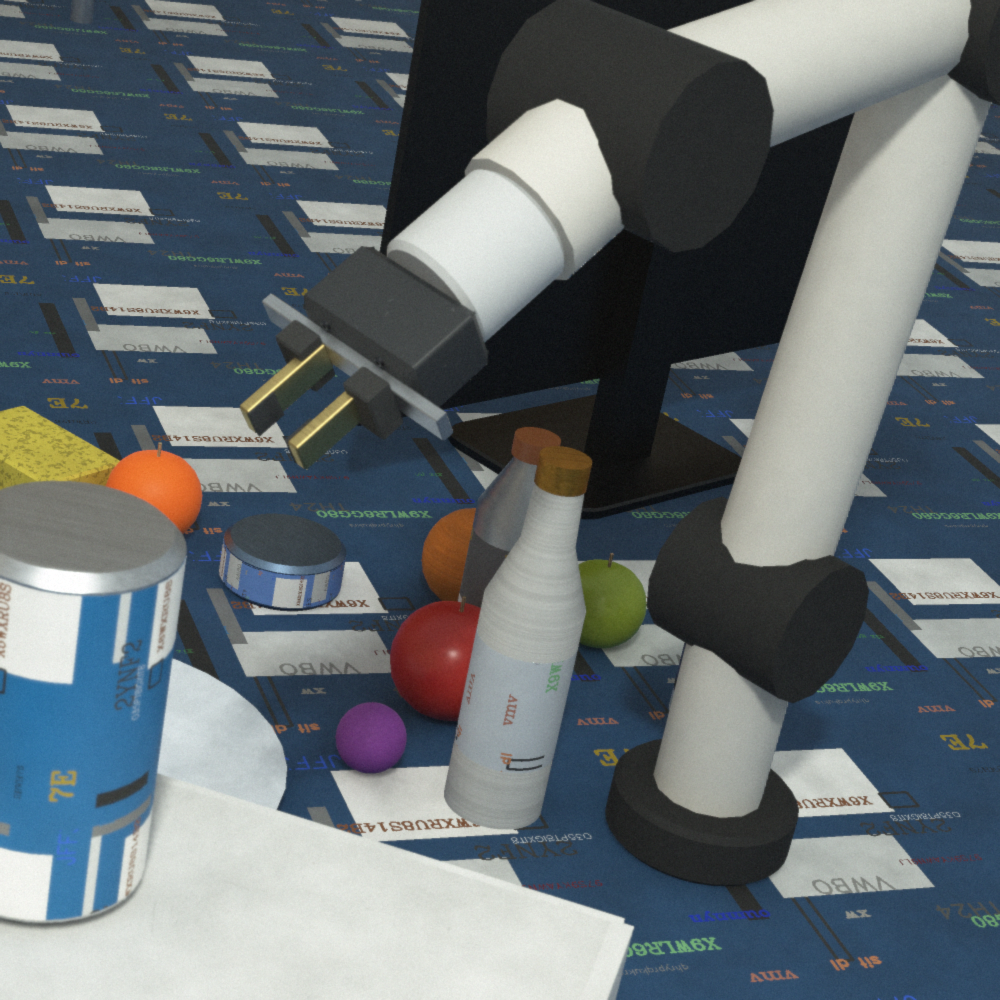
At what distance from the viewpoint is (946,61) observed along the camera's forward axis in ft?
3.576

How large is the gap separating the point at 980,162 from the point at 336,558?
5.623ft

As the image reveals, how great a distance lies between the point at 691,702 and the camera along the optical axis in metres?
1.261

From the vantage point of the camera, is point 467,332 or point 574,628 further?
point 574,628

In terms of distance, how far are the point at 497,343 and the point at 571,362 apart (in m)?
0.093

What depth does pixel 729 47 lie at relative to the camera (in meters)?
0.971

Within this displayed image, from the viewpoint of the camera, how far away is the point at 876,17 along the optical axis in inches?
40.80

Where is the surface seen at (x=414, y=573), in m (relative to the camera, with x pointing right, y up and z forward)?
(-0.061, -0.053, 1.563)

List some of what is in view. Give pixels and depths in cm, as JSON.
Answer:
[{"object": "ball", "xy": [371, 737], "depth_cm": 129.2}]

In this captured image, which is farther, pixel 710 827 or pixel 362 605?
pixel 362 605

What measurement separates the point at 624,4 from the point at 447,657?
532 millimetres

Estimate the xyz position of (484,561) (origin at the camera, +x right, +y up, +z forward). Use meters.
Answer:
(-0.010, -0.040, 1.401)

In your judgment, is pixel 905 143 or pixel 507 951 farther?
pixel 905 143

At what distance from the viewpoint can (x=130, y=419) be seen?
1.711 metres

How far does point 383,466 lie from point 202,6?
1.412 meters

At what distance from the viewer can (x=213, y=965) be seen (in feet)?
2.158

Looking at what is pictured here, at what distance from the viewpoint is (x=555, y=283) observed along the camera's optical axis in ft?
5.473

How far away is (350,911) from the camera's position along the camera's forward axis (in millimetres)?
694
